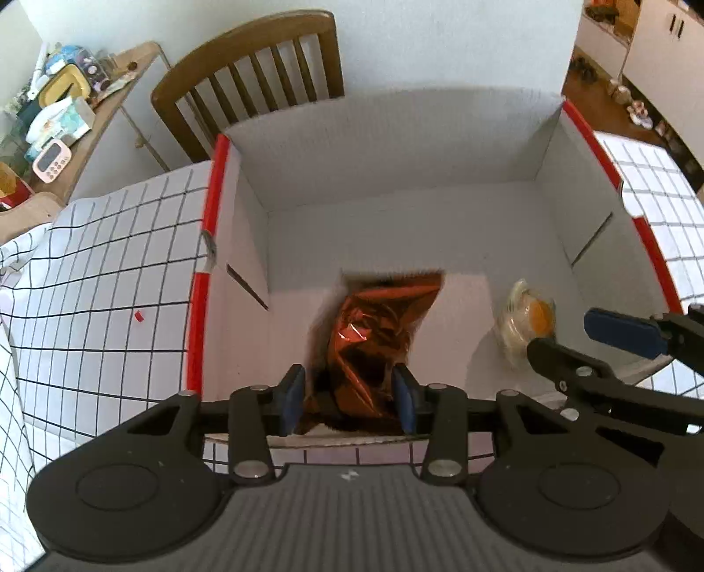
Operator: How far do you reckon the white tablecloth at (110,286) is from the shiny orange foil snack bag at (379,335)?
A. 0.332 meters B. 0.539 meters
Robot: A. 0.332 meters
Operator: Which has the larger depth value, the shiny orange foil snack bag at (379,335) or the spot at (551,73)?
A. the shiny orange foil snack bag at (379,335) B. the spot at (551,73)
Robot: B. the spot at (551,73)
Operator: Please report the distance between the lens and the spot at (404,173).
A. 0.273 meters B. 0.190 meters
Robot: A. 0.273 meters
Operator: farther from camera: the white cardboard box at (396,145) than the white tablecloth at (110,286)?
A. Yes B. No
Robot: B. No
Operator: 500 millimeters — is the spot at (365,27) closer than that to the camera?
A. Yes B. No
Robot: B. No
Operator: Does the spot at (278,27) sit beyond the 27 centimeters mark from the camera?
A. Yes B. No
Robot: A. Yes
